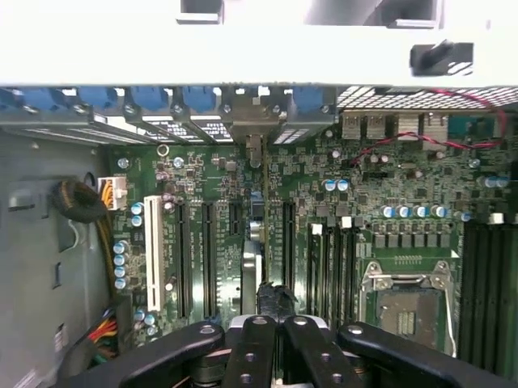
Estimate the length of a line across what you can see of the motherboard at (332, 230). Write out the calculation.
Physical size ~ 27.5 cm
Edge pixels: (113, 224), (464, 235)
Size in pixels = sqrt((464 - 113)**2 + (235 - 224)**2) = 351 px
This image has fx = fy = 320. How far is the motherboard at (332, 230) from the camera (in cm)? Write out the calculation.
Distance = focal length * physical size / size in pixels = 320 * 27.5 / 351 = 25.1 cm
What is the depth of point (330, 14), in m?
0.250
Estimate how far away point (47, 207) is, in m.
0.180
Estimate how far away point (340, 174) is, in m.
0.245
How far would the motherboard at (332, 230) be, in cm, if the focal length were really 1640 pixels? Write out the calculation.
Distance = focal length * physical size / size in pixels = 1640 * 27.5 / 351 = 128.5 cm
